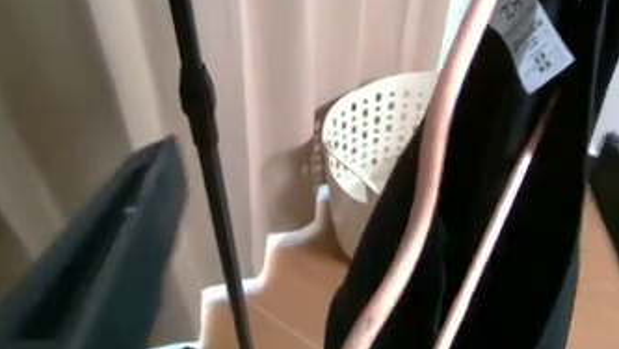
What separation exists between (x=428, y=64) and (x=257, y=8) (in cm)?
59.6

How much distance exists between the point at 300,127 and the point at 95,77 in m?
0.47

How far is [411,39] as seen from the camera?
123.3 centimetres

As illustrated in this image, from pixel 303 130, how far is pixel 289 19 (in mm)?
282

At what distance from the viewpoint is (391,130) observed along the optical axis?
132.7 cm

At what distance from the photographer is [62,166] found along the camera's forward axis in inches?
30.65

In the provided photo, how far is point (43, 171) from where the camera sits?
76.7cm

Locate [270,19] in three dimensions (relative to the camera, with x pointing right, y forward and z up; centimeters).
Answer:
(-5.8, 89.3, 23.1)

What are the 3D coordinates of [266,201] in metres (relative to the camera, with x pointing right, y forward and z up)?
(-0.087, 1.231, -0.054)

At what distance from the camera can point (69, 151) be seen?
76.8 centimetres

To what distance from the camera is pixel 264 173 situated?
3.776 ft

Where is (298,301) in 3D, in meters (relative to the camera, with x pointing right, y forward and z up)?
(-0.026, 1.390, -0.294)

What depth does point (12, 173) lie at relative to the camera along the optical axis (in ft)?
2.42

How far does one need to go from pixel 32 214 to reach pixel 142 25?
11.14 inches

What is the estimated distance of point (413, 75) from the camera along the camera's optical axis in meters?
1.31

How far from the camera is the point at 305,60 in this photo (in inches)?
39.59

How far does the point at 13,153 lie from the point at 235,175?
371 millimetres
